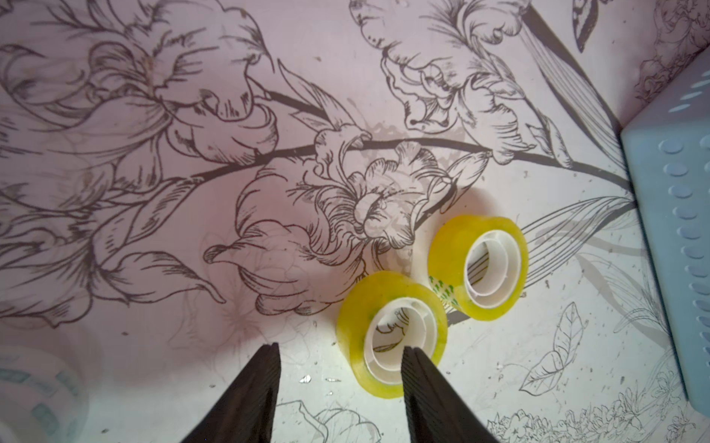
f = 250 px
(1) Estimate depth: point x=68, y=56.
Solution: Maybe 7.5 centimeters.
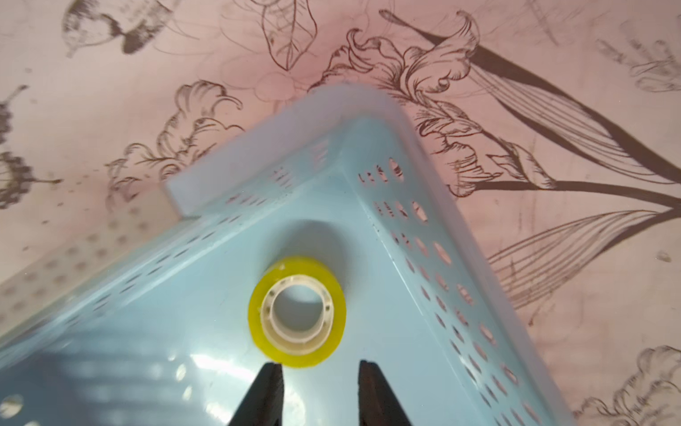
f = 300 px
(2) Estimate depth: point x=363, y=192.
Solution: Maybe 15.6 centimeters.
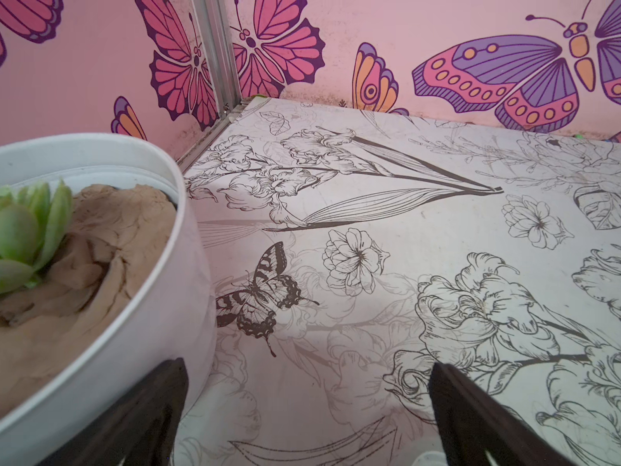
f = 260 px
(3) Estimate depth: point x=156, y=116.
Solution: Maybe 33.9 centimeters.
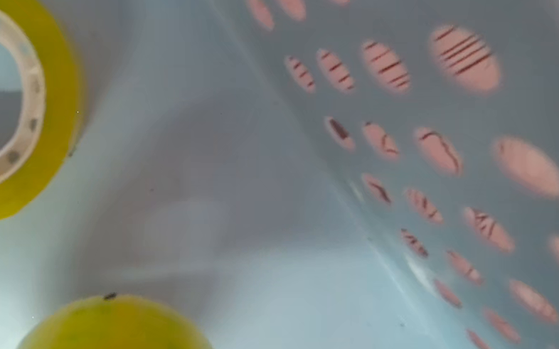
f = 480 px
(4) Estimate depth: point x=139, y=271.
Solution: Maybe 12.2 centimeters.
